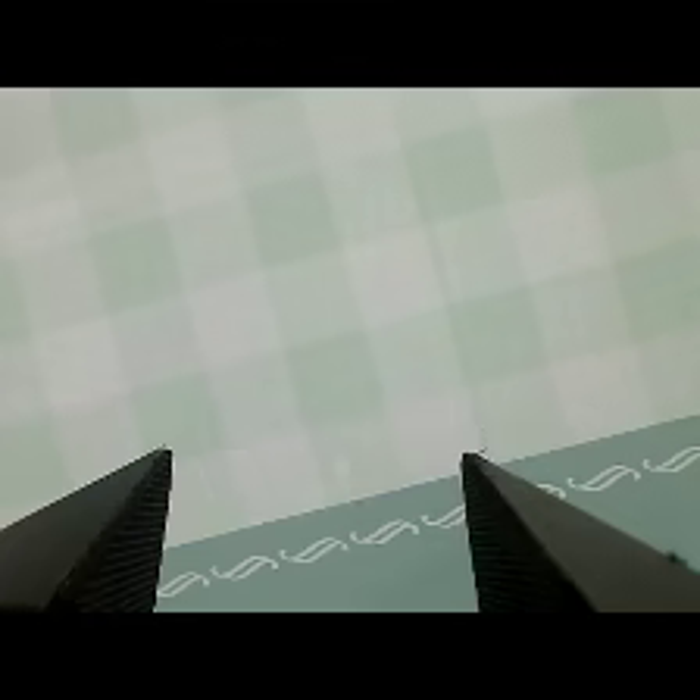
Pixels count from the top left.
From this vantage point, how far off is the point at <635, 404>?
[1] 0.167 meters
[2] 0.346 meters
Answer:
[2] 0.346 meters
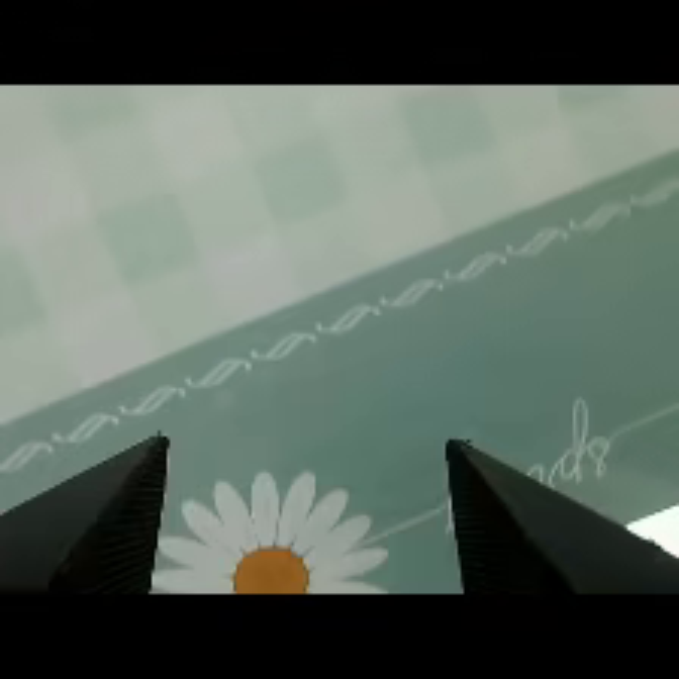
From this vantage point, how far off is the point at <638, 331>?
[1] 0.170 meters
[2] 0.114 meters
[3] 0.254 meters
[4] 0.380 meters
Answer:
[4] 0.380 meters
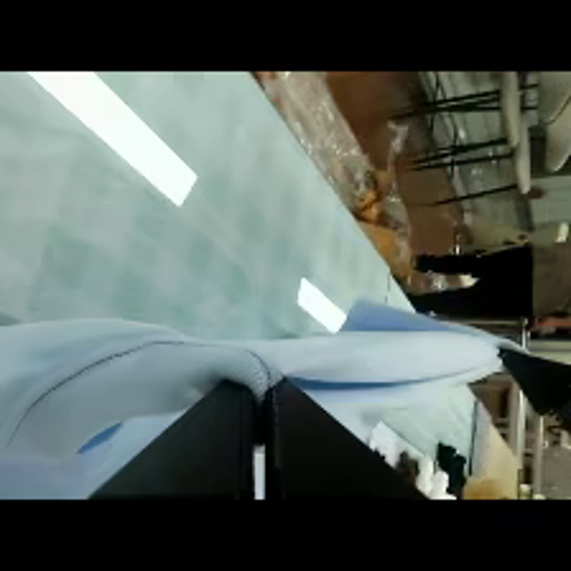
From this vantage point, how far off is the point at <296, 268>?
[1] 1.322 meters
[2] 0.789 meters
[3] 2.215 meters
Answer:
[2] 0.789 meters
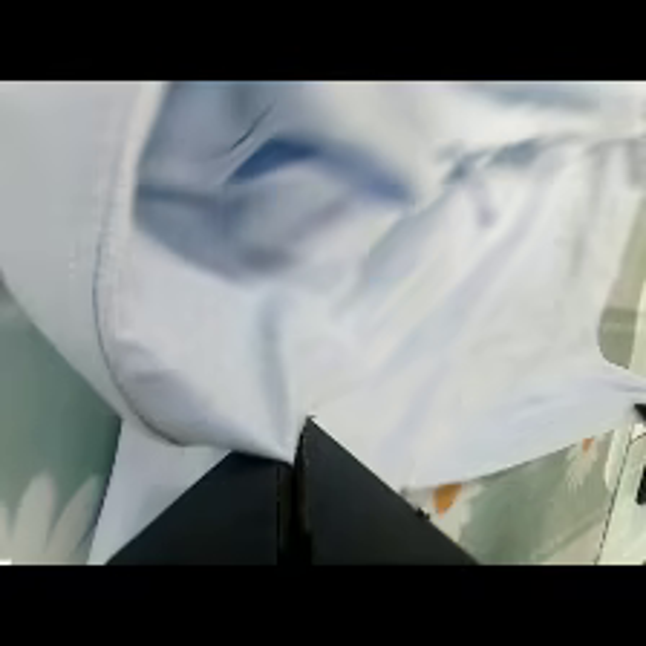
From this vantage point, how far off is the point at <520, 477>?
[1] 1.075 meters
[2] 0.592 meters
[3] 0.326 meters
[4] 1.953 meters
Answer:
[2] 0.592 meters
